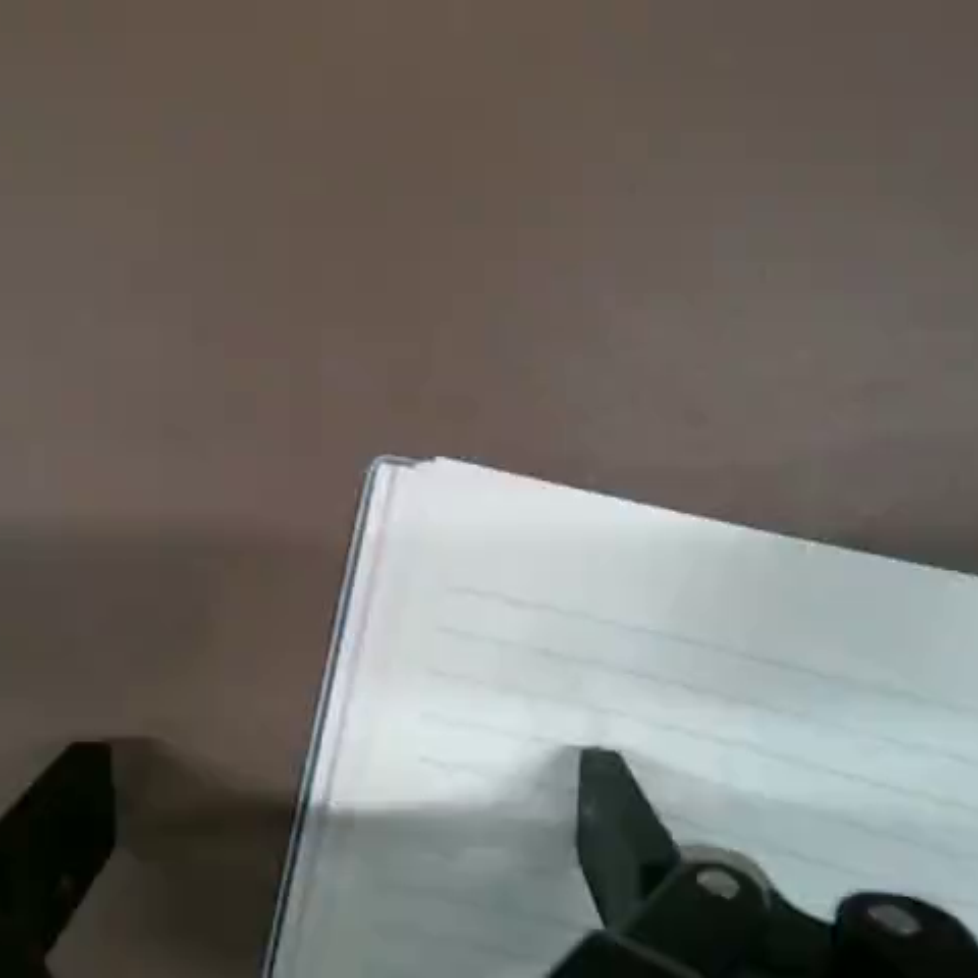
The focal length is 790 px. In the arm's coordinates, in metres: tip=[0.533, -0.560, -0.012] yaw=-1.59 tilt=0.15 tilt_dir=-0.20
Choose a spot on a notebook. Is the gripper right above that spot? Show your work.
Notebook: at (820, 712)
Spot straight below the gripper: (348, 756)
Error right in the image ≈ 0.085 m
Error up in the image ≈ 0.013 m
Image right, in the arm's axes = (cos(yaw), sin(yaw)) = (cos(-1.59), sin(-1.59)) = (-0.019, -1.000)
Image up, in the arm's axes = (-sin(yaw), cos(yaw)) = (1.000, -0.019)
Move = error right × image right + error up × image up = 0.085 × (-0.019, -1.000) + 0.013 × (1.000, -0.019) = (0.011, -0.085) m
Goal = tip + move = (0.533, -0.560) + (0.011, -0.085) = (0.544, -0.645) m
Distance to move = √(0.011² + (-0.085)²) = 0.086 m
Lined up (within 0.02 m)? 0.086 ≥ 0.02, so no
